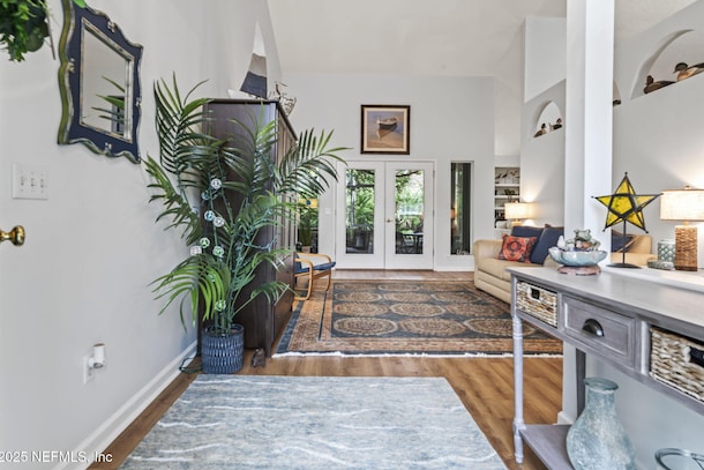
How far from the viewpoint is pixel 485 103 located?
700 centimetres

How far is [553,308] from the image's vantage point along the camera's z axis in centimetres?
129

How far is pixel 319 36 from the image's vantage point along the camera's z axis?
20.0 ft

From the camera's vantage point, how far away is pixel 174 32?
228 centimetres

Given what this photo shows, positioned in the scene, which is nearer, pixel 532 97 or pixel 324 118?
pixel 532 97

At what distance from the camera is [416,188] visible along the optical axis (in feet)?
23.1

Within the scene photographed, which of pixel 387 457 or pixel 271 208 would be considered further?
pixel 271 208

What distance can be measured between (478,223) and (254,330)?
533cm

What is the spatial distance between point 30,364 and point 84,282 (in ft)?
1.14

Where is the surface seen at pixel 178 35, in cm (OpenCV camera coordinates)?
(-106, -122, 233)

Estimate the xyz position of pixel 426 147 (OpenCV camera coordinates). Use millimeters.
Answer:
(1371, -1615, 6986)

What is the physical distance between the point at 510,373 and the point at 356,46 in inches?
222

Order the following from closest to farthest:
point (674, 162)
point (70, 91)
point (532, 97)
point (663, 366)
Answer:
point (663, 366)
point (70, 91)
point (674, 162)
point (532, 97)

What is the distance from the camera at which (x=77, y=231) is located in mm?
1415

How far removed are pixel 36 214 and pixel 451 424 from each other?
1.81m

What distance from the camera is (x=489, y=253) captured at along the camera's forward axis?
501 centimetres

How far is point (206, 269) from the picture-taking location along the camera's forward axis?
201 cm

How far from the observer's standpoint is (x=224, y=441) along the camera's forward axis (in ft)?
5.21

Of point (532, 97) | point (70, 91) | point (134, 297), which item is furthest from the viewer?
point (532, 97)

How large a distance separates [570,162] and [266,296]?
78.6 inches

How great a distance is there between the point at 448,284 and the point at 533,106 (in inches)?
118

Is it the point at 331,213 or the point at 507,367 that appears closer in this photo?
the point at 507,367

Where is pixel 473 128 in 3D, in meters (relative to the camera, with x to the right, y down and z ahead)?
(2.25, -1.96, 6.99)
